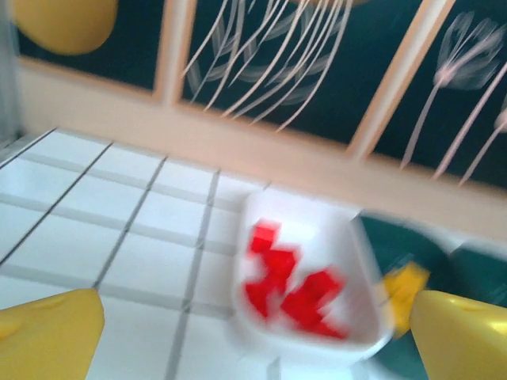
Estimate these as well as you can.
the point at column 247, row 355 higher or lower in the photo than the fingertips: Lower.
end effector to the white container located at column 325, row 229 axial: 33.8 centimeters.
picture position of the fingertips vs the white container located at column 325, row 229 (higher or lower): Lower.
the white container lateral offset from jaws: Right 10.9 centimeters.
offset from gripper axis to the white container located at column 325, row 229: Right 10.9 centimeters; down 19.3 centimeters.
